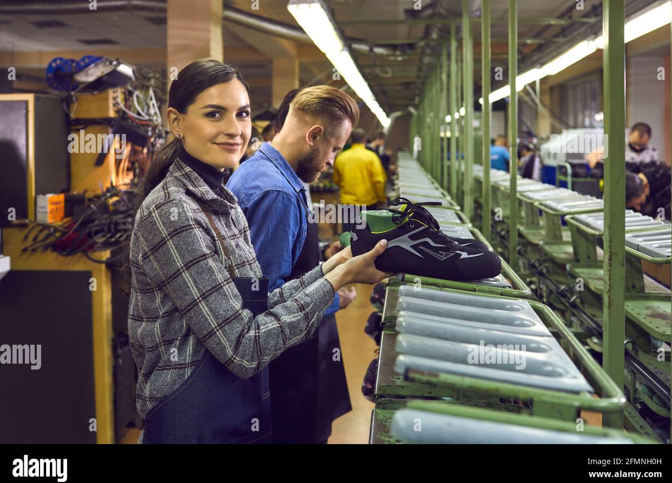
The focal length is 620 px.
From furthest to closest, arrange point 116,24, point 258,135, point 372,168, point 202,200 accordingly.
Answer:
point 116,24
point 258,135
point 372,168
point 202,200

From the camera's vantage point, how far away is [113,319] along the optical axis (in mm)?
3742

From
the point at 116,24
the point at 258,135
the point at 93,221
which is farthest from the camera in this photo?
the point at 116,24

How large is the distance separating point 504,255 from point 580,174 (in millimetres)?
3296

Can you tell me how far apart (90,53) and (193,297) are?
1475 cm

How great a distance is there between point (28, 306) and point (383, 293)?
1.81 meters

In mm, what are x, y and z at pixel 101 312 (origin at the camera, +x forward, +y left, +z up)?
(3124, 1180, -356)

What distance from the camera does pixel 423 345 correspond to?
3.39 feet

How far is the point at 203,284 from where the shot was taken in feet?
4.45

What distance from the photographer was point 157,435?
142cm

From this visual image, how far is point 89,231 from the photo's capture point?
128 inches

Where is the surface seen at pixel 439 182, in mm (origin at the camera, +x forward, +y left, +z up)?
(10916, -1819, 1046)

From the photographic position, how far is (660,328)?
1.97 metres

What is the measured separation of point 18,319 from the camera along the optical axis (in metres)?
3.13

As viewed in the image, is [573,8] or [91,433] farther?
[573,8]

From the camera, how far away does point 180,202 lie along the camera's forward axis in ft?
4.56

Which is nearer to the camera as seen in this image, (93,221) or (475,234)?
(475,234)

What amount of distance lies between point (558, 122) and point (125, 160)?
17416 millimetres

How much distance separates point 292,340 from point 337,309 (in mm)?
750

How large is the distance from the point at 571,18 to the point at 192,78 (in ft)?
18.2

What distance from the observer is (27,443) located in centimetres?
313

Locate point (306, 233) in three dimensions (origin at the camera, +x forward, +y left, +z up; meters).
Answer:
(2.17, 0.10, 0.03)
